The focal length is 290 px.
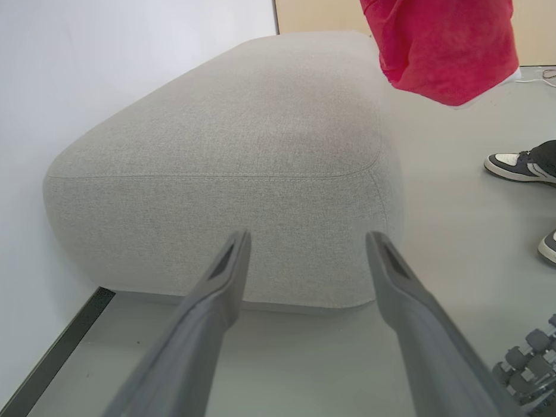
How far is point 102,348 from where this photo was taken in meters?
0.569

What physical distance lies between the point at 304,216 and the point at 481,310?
39.2 centimetres

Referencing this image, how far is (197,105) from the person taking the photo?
0.485 metres

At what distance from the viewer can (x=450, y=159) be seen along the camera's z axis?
2.927ft

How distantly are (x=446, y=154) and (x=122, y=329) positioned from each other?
1022 mm

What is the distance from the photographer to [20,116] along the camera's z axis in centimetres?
49.7

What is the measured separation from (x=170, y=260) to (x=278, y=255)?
0.166 metres

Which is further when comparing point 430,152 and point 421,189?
point 430,152

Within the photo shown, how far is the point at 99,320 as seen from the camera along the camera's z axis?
2.045 ft

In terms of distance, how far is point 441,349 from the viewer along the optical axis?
0.188 ft

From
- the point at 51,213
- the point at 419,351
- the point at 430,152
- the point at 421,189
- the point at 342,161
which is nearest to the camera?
the point at 419,351

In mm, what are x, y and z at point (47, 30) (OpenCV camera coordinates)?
(-387, -302, 528)

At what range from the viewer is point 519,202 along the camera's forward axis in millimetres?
671

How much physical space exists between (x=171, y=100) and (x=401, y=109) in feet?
3.668

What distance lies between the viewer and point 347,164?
13.36 inches

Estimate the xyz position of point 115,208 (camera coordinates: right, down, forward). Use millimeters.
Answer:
(-215, 0, 418)

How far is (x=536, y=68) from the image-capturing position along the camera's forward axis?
154.1 centimetres

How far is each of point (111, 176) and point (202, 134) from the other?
0.133m

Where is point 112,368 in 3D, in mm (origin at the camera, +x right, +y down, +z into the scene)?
(-290, 283, 530)

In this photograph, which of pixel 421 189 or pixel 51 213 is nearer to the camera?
pixel 51 213

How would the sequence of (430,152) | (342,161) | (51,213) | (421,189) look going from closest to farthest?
(342,161) → (51,213) → (421,189) → (430,152)

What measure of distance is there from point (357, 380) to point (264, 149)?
36.8 cm

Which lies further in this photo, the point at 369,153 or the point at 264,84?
the point at 264,84
